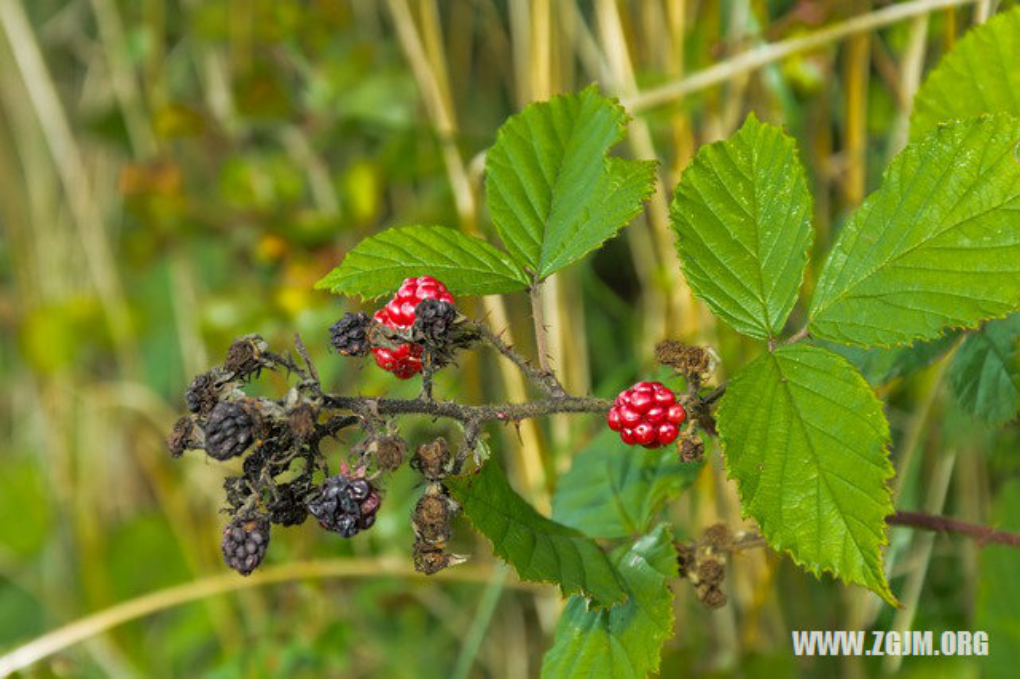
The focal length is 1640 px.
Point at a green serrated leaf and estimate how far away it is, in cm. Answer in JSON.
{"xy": [810, 459], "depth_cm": 29.8}
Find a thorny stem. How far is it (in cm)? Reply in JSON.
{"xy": [466, 410], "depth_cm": 30.0}
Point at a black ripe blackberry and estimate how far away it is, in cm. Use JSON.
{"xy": [345, 504], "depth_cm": 29.0}
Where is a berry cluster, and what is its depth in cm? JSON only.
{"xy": [378, 453], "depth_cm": 29.1}
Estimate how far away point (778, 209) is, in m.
0.317
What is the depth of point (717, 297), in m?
0.318
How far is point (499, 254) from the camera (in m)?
0.327
